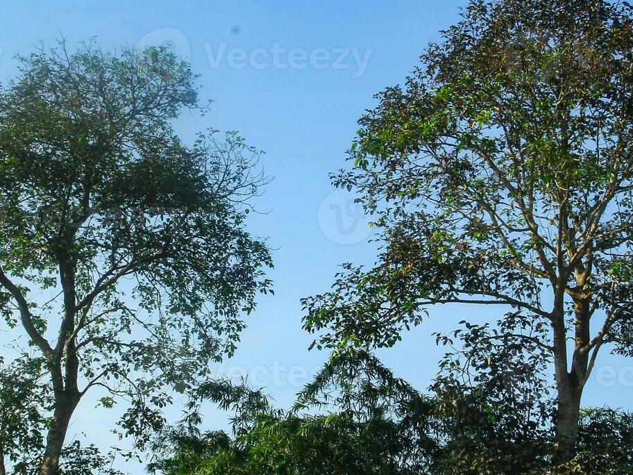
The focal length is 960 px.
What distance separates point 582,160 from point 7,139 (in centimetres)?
888

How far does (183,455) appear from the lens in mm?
14516

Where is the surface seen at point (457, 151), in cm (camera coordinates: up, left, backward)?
(125, -204, -1396)

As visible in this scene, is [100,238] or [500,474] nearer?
[500,474]

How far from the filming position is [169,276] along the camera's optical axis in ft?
54.4

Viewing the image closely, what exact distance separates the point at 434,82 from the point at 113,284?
6346mm

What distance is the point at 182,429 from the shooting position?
15.5m

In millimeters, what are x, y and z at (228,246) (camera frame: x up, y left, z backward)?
(-162, 1521, -16624)

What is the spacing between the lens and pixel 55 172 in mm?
15661

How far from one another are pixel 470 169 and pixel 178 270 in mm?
5484

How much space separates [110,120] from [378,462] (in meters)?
7.31

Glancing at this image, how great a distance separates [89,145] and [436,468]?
297 inches

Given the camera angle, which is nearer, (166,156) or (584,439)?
(584,439)

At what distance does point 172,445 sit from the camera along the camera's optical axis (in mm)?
15512

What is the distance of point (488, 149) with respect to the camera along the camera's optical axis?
45.1ft

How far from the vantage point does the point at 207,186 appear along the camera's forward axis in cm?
1657

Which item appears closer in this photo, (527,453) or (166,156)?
(527,453)

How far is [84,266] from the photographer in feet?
52.6

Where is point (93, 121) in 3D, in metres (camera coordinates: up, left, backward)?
(1.93, 3.72, -15.97)

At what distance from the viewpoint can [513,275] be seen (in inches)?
557

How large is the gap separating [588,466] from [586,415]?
3.11 meters
